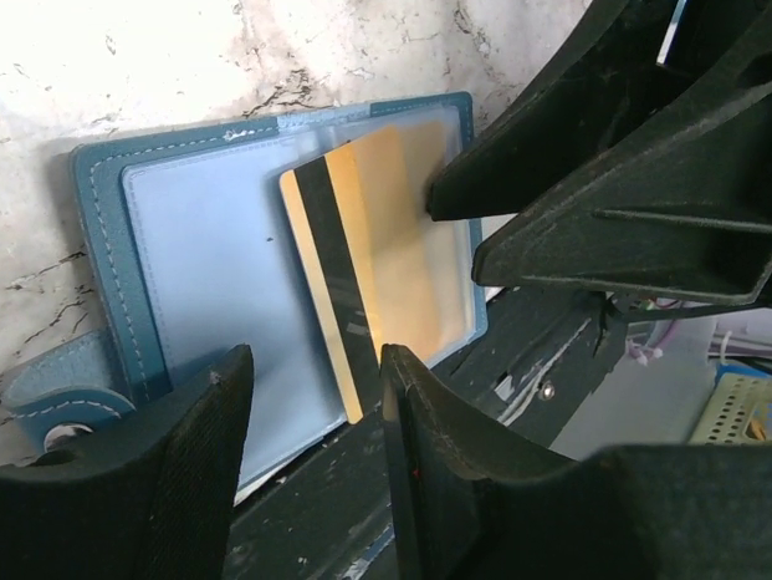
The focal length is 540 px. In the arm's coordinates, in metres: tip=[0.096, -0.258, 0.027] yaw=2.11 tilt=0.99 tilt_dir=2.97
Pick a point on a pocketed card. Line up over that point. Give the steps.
Pocketed card: pixel (382, 259)
Spot straight below the gripper: (284, 345)
Offset right in the image ≈ 0.038 m
Offset up in the image ≈ 0.022 m
Image right, in the arm's axes = (cos(yaw), sin(yaw)) = (cos(2.11), sin(2.11)) = (-0.513, 0.858)
Image up, in the arm's axes = (-sin(yaw), cos(yaw)) = (-0.858, -0.513)
Move = offset right × image right + offset up × image up = 0.038 × (-0.513, 0.858) + 0.022 × (-0.858, -0.513) = (-0.038, 0.021) m
New position = tip + move = (0.096, -0.258) + (-0.038, 0.021) = (0.058, -0.237) m
Distance to move = √((-0.038)² + 0.021²) = 0.043 m
Lined up before moving (within 0.02 m)? 0.043 ≥ 0.02, so no
